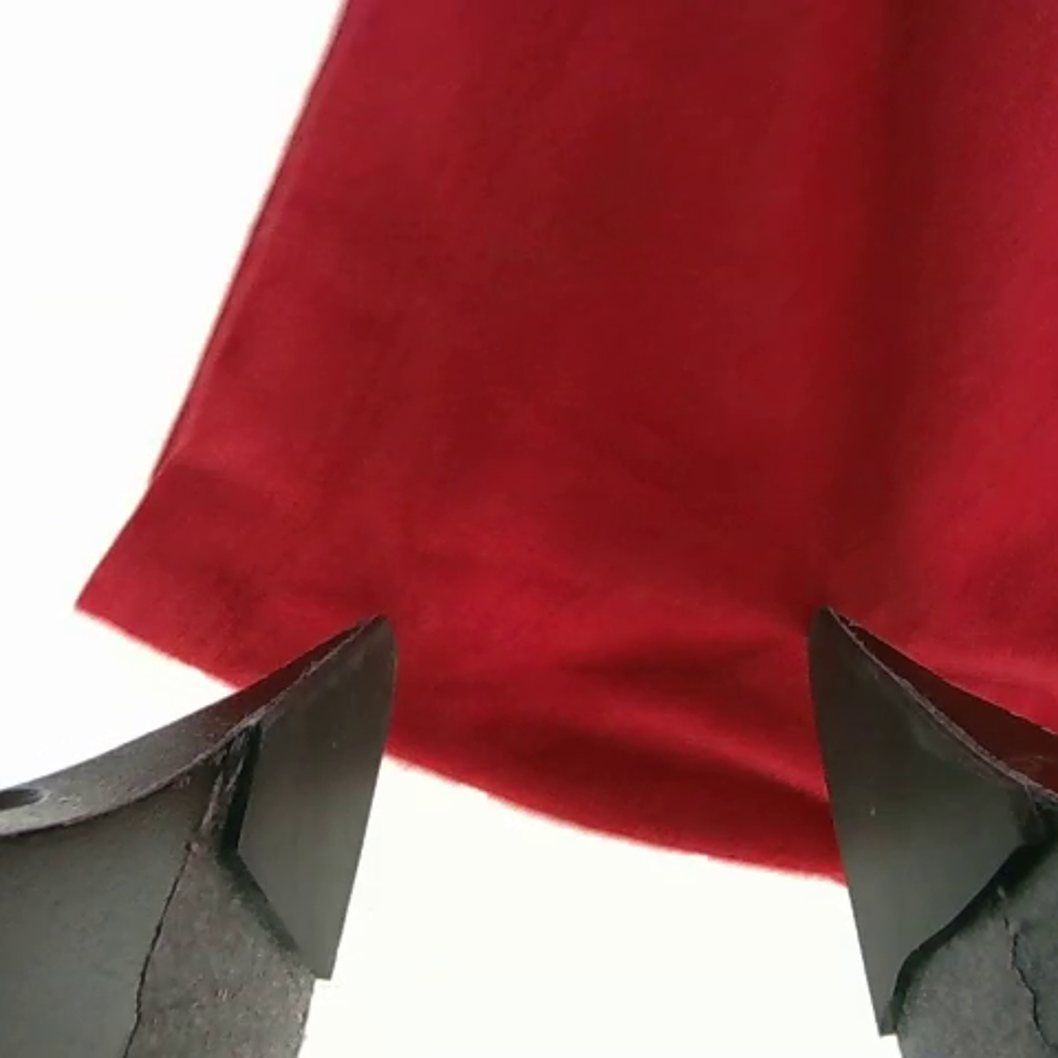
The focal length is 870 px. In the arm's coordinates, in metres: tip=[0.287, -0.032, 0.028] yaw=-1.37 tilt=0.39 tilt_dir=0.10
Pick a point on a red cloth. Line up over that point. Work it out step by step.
Red cloth: at (660, 329)
Spot straight below the gripper: (594, 609)
Error right in the picture ≈ 0.010 m
Error up in the picture ≈ 0.051 m
Picture right, in the arm's axes = (cos(yaw), sin(yaw)) = (cos(-1.37), sin(-1.37)) = (0.199, -0.980)
Picture up, in the arm's axes = (-sin(yaw), cos(yaw)) = (0.980, 0.199)
Move = error right × picture right + error up × picture up = 0.010 × (0.199, -0.980) + 0.051 × (0.980, 0.199) = (0.052, 0.000) m
Target = tip + move = (0.287, -0.032) + (0.052, 0.000) = (0.339, -0.032) m
Length of the move = √(0.052² + 0.000²) = 0.052 m
Lined up before moving (within 0.02 m)? 0.052 ≥ 0.02, so no
